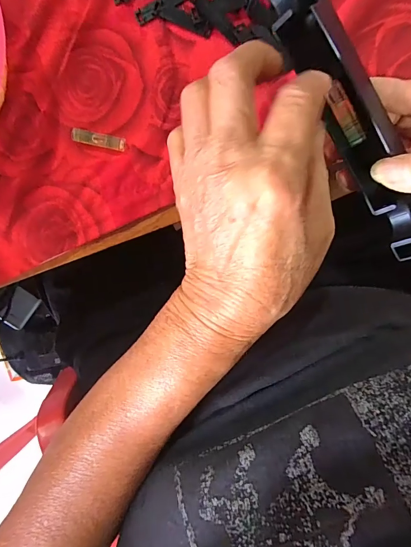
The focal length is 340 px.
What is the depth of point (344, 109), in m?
0.202
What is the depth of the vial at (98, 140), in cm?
26.1
